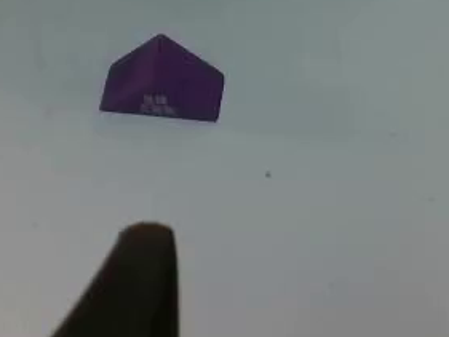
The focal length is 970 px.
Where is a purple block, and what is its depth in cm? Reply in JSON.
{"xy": [158, 80], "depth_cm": 44.8}
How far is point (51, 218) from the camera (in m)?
0.44
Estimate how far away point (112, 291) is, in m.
0.09
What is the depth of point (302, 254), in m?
0.42
